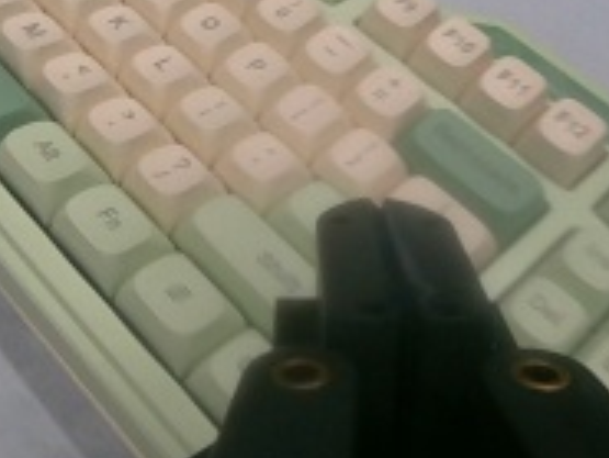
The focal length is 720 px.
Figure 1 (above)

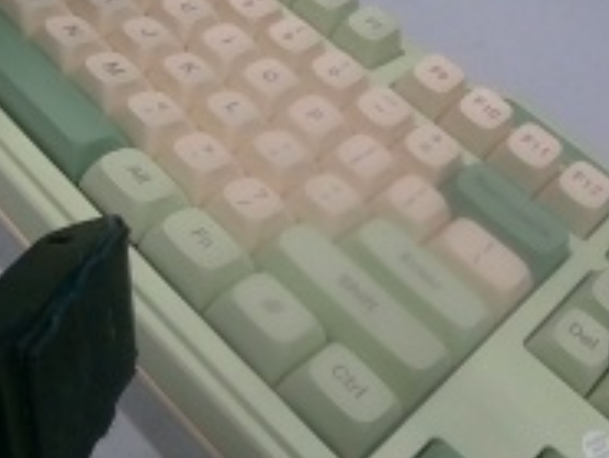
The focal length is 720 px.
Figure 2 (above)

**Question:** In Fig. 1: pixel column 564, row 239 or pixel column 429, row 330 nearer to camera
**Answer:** pixel column 429, row 330

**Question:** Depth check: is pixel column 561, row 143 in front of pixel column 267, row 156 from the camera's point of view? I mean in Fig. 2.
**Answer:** no

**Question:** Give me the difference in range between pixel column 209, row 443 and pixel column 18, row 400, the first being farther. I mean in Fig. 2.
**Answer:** about 8.8 cm

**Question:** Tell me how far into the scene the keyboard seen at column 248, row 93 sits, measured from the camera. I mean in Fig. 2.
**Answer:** about 20.8 cm

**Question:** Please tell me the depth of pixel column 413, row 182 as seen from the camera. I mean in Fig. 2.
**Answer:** about 19.5 cm

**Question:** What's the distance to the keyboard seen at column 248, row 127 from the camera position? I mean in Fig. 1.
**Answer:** about 17.4 cm

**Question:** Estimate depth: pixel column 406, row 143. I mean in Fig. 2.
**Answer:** about 20.3 cm

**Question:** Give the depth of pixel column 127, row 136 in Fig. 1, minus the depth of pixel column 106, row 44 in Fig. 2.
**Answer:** -4.1 cm

